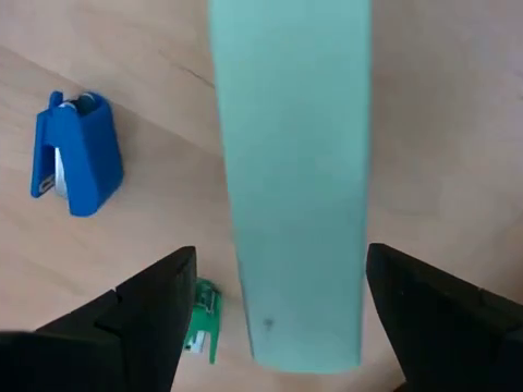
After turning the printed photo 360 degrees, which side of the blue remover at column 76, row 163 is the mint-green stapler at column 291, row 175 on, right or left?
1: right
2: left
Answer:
1
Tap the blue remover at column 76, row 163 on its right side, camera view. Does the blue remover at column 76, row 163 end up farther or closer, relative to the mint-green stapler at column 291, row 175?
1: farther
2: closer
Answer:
1
